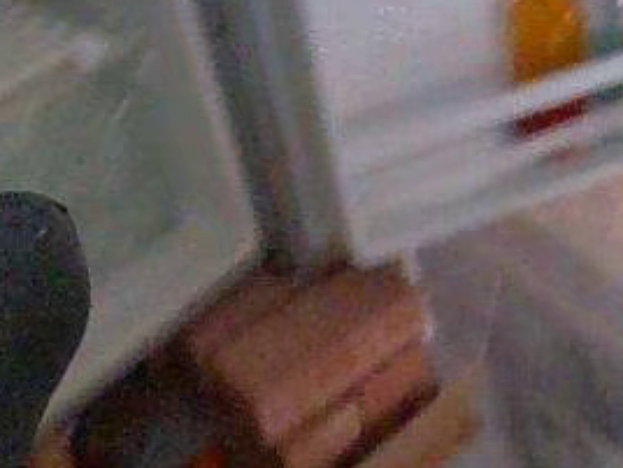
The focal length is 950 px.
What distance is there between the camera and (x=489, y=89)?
85.5 centimetres

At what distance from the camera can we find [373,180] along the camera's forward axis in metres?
0.806

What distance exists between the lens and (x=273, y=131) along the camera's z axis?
0.818 meters

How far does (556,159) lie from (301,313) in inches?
11.52

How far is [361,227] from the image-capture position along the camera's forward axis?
0.819 m

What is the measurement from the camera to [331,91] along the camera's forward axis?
2.404 feet

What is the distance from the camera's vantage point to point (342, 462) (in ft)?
3.198

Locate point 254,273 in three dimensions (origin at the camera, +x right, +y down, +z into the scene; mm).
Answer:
(-60, 41, 994)

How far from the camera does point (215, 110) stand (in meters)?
0.795

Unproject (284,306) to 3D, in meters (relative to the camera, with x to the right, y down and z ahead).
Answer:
(-0.027, 0.072, 0.964)

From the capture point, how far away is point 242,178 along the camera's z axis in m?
0.875

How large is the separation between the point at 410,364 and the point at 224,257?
222mm

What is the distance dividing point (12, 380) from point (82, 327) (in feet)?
0.077

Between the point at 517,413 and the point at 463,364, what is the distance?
0.092 meters

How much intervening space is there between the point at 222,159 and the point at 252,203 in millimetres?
78

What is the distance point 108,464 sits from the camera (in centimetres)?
105.5

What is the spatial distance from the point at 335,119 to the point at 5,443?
678 millimetres

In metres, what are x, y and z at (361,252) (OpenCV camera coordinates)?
(0.044, 0.016, 0.838)
